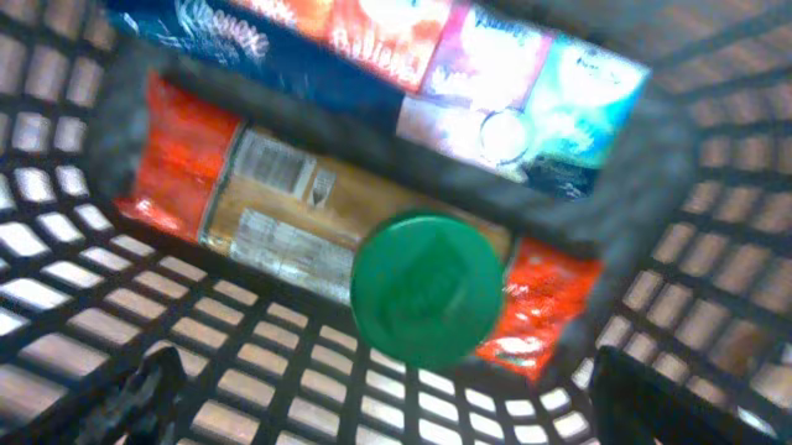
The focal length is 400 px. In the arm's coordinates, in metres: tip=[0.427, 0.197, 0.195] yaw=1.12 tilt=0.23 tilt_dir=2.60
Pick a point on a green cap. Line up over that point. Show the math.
Green cap: at (427, 272)
Where the gripper would land: (389, 274)
Gap right in the picture ≈ 0.015 m
Gap up in the picture ≈ 0.001 m
Picture right, in the arm's axes = (cos(yaw), sin(yaw)) = (cos(1.12), sin(1.12)) = (0.436, 0.900)
Picture up, in the arm's axes = (-sin(yaw), cos(yaw)) = (-0.900, 0.436)
Move = gap right * picture right + gap up * picture up = 0.015 * (0.436, 0.900) + 0.001 * (-0.900, 0.436) = (0.006, 0.014) m
Goal = tip + move = (0.427, 0.197) + (0.006, 0.014) = (0.433, 0.211) m
Length of the move = sqrt(0.006^2 + 0.014^2) = 0.015 m
Already lined up (within 0.02 m)? 0.015 < 0.02, so yes
